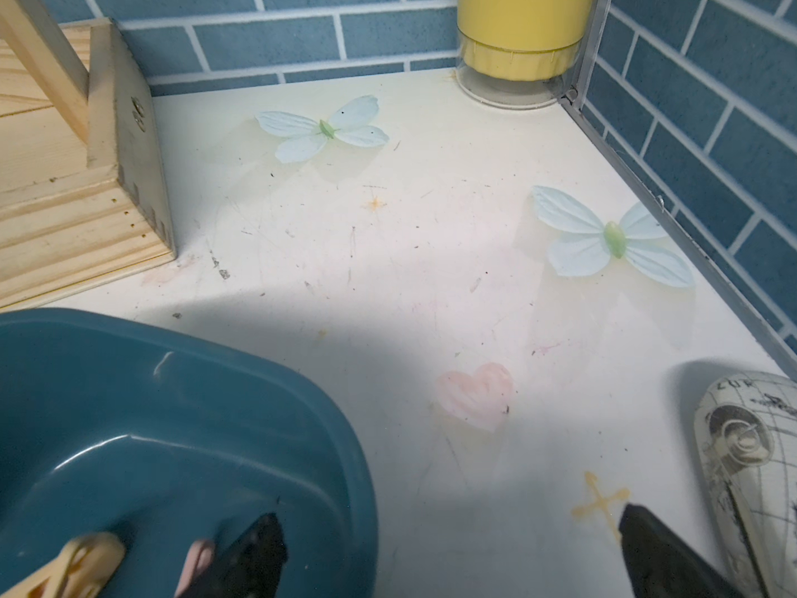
Input: Fingertips to the tan clothespin seen at (53, 578), what's the distance? Use a full sentence.
Output: The separation between the fingertips and the tan clothespin seen at (53, 578) measures 13.6 centimetres.
